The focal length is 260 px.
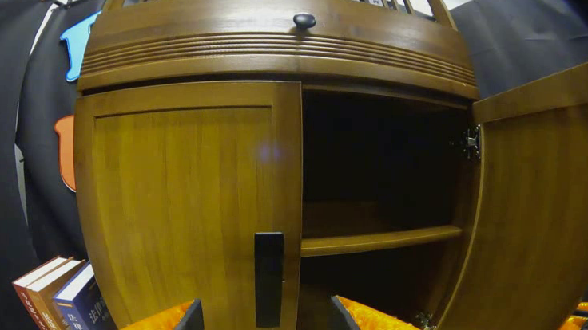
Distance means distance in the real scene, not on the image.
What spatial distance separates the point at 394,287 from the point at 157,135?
1.825 feet

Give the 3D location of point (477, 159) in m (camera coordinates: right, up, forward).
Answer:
(0.259, 0.017, 0.293)

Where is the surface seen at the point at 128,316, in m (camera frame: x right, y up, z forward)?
(-0.228, -0.233, 0.237)

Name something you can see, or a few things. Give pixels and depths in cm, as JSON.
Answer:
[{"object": "plain shelf", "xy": [379, 240], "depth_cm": 28.7}, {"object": "round knob", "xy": [305, 21], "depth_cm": 24.2}, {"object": "shoe cabinet", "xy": [276, 53], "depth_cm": 24.9}]

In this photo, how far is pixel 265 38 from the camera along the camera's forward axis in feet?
0.812

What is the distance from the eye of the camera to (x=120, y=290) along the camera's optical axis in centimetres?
23.3

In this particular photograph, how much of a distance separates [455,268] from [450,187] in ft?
0.477

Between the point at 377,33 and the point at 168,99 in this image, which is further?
the point at 377,33

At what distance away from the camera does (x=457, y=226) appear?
324 millimetres

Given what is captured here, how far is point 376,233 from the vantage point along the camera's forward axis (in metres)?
0.306

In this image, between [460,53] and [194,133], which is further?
[460,53]

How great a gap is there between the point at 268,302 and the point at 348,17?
0.412 meters

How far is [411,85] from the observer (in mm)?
281

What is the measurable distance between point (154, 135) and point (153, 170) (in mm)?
43

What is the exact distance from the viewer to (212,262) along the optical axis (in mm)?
257

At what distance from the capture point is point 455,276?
309 millimetres

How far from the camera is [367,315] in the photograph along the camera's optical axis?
0.361 ft
